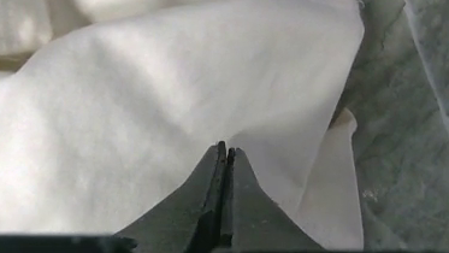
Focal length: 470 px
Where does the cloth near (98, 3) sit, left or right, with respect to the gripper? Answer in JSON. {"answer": "left"}
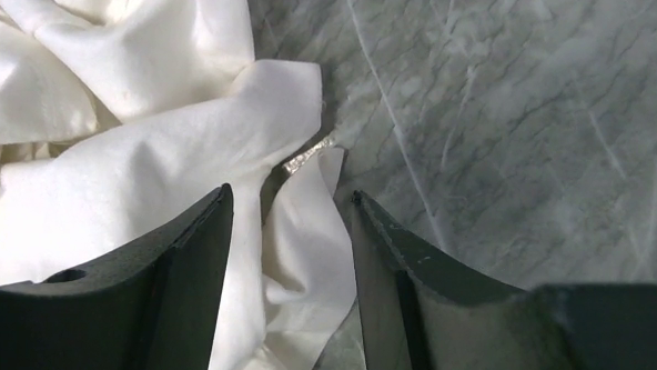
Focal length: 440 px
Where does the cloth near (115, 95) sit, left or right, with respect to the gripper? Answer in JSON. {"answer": "left"}
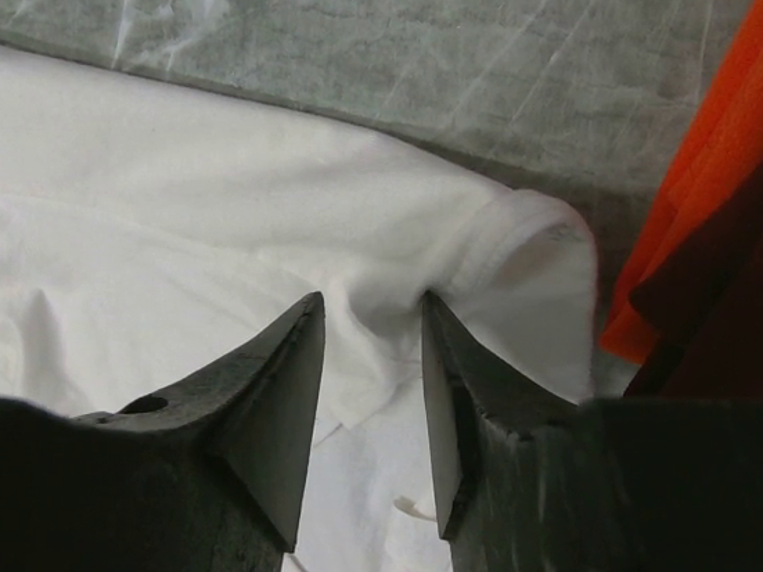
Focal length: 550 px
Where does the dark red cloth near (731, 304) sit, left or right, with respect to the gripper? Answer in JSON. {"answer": "right"}
